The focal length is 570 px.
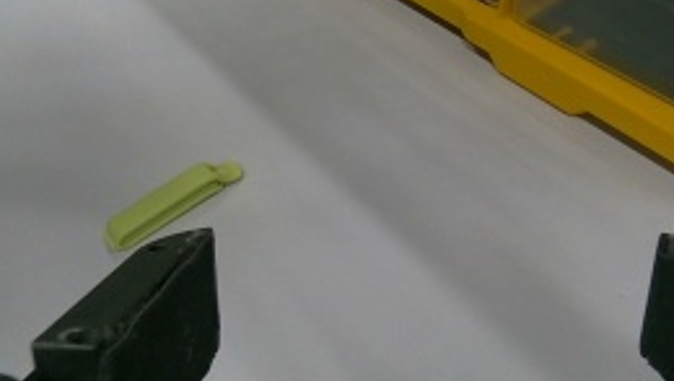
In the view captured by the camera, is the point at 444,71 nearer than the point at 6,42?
Yes

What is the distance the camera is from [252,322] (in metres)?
0.224

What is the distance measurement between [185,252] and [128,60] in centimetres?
29.9

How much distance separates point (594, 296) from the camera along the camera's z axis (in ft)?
0.690

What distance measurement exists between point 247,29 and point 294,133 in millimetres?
105

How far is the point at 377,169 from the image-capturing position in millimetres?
270

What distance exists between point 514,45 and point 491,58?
0.029 metres

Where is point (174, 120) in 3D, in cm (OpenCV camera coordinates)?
(-8.7, -3.7, 31.3)

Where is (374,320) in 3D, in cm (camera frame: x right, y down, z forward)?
(1.5, 5.1, 21.7)

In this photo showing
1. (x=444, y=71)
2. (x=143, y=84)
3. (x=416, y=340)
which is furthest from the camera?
(x=143, y=84)

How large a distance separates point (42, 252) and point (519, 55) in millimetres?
247

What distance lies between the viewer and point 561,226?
0.769ft

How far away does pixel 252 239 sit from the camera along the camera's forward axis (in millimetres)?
251

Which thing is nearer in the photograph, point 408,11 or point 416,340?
point 416,340

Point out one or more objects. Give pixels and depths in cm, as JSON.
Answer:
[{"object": "small pale green strip", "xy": [174, 203], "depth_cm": 26.0}]

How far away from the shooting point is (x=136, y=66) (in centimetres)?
35.2

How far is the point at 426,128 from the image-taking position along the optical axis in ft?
0.935

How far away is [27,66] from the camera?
365 mm
